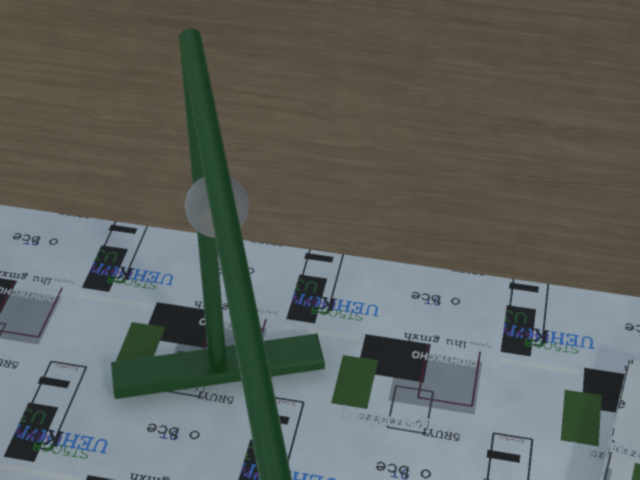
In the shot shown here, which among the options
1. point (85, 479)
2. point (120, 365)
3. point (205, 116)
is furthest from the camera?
point (120, 365)

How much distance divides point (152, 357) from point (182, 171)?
1243mm

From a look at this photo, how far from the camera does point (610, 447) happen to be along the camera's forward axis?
890 millimetres

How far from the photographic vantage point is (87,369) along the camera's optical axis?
97.3 cm

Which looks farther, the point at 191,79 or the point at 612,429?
the point at 612,429

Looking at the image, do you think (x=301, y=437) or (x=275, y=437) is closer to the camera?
(x=275, y=437)

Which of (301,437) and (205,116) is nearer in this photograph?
(205,116)

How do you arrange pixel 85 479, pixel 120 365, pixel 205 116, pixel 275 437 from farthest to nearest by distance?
pixel 120 365
pixel 85 479
pixel 205 116
pixel 275 437

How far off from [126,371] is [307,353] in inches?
5.41

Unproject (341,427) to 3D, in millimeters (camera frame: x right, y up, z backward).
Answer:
(16, -138, -934)

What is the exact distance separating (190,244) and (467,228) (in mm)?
1076

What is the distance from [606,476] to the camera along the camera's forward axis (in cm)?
87.2

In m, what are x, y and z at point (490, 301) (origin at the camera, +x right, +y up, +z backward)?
(0.138, -0.050, -1.024)

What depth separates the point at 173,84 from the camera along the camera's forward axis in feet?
7.746

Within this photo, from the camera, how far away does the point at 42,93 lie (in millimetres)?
2341

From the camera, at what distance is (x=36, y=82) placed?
2.365 m

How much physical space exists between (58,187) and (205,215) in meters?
1.536

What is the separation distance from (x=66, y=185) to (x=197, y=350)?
125.0 centimetres

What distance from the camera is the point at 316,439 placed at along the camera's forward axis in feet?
3.038

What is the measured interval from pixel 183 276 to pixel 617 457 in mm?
377

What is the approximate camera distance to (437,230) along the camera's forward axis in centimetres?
208.3

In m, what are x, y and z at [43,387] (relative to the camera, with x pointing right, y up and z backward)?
(-0.209, -0.112, -0.960)

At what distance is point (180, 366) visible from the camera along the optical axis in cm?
95.9
